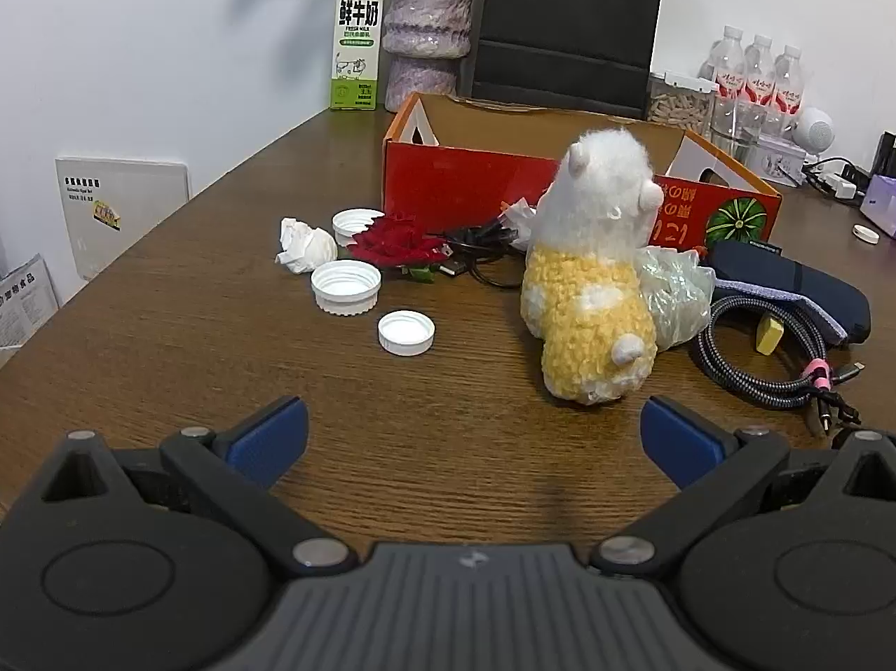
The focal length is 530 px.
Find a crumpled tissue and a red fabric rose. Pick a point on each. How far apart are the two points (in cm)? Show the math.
Crumpled tissue: at (305, 247), depth ≈ 32.9 cm
Red fabric rose: at (399, 244), depth ≈ 33.0 cm
Offset across the image ≈ 6.3 cm
Depth offset = 33.0 - 32.9 = 0.1 cm
Total distance = √(offset across the image² + depth offset²) = √(6.3² + 0.1²) = 6.3 cm
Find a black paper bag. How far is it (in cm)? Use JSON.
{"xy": [568, 19], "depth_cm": 68.8}
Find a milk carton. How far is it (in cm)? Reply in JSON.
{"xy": [357, 44], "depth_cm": 73.4}
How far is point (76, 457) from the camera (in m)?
0.073
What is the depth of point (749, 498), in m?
0.074
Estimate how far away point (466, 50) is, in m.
0.737
